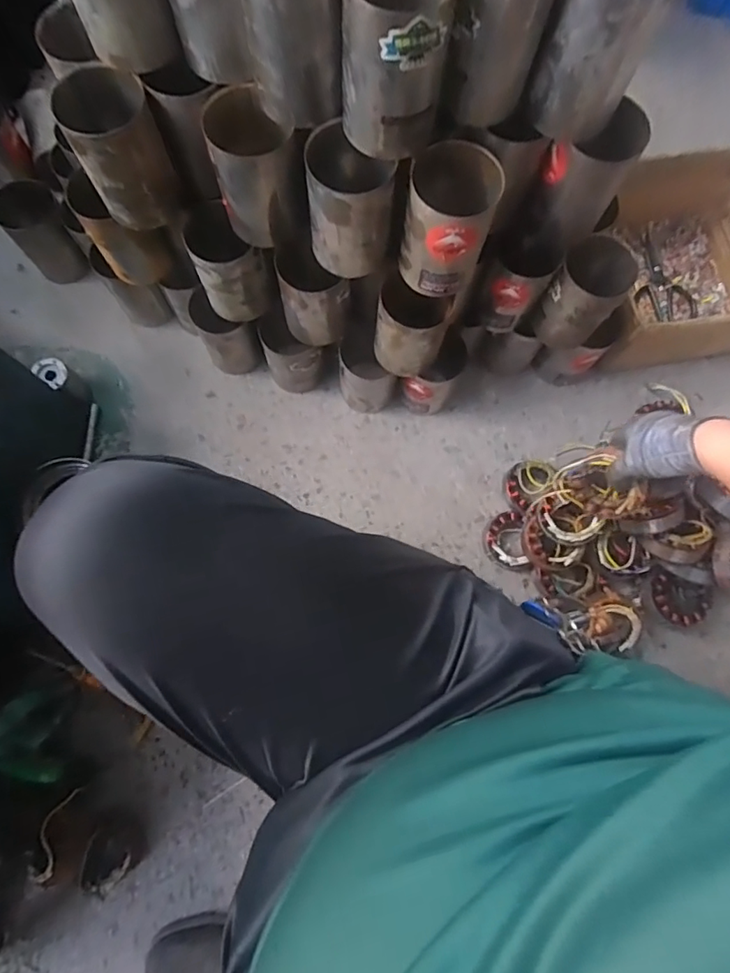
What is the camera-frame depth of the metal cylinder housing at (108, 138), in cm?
59.4
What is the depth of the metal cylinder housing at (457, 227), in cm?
57.6
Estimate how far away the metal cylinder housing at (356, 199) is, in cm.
58.2
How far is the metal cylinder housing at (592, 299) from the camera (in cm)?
71.9
